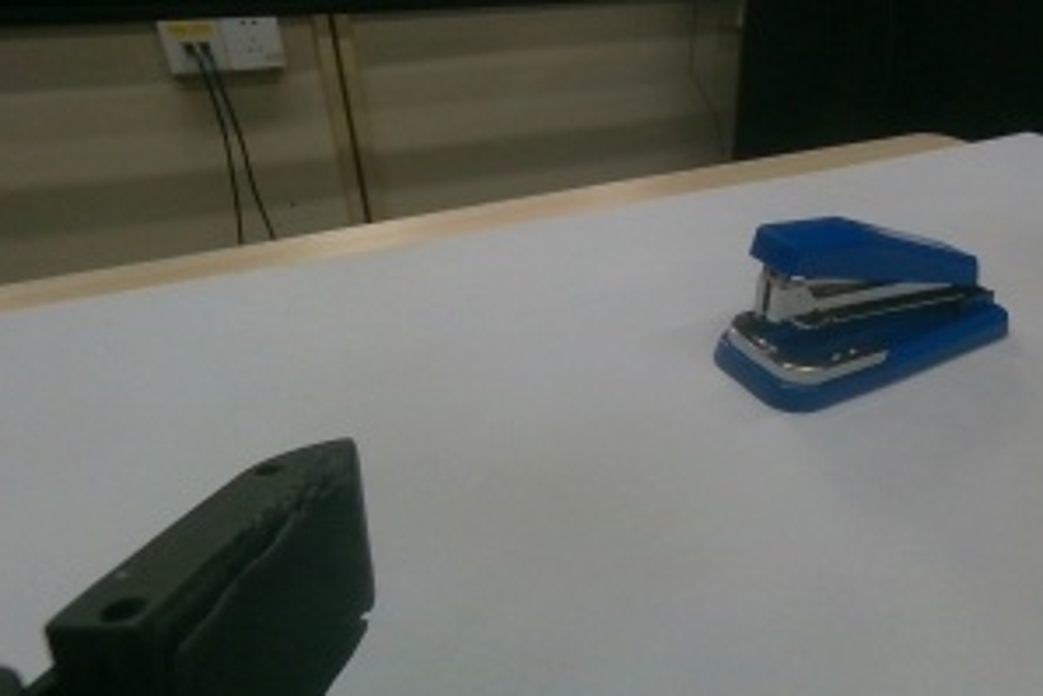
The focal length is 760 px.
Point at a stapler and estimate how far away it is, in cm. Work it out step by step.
Pixel: (873, 306)
Edges: (717, 344), (967, 253)
Span in pixels = sqrt((967 - 717)^2 + (344 - 253)^2) = 266 px
Real span: about 11.4 cm
Distance from the camera = focal length * real span / span in pixels = 760 * 11.4 / 266 = 32.6 cm
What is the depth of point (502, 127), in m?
1.549
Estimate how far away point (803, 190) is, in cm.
50.5
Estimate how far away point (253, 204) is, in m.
1.327
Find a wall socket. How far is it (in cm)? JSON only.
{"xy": [239, 40], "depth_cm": 122.3}
